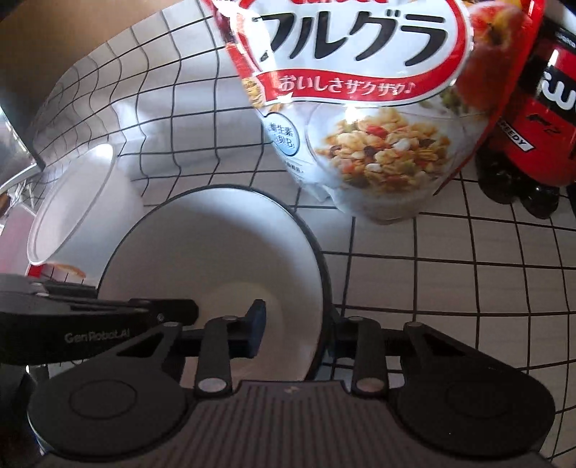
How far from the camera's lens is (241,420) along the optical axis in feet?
0.147

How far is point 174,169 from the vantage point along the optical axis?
0.272 m

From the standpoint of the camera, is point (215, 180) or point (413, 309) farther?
point (215, 180)

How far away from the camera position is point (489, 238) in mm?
168

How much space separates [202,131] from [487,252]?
0.282 meters

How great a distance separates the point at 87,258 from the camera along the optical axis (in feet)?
0.628

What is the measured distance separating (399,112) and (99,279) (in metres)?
0.298

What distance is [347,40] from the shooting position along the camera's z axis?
0.358 feet

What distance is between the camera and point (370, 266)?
182 millimetres

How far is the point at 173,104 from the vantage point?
0.238 meters

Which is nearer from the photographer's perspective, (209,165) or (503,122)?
(503,122)

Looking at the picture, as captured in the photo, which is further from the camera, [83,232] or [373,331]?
[83,232]

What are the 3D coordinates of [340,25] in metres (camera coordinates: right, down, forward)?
(0.026, -0.115, 0.105)

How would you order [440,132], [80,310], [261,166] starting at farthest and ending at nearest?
[261,166], [440,132], [80,310]

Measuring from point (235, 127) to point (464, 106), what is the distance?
20.9 cm

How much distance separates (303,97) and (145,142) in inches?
8.15

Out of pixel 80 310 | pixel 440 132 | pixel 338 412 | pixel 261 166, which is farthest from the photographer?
pixel 261 166

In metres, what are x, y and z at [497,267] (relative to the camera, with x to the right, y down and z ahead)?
(0.154, 0.018, 0.156)

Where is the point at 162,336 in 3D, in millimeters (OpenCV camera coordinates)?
(-43, 31, 78)

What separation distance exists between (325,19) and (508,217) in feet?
0.664

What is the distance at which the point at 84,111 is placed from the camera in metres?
0.260

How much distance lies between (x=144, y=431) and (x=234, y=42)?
20.1 centimetres

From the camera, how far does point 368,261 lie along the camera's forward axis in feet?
0.605
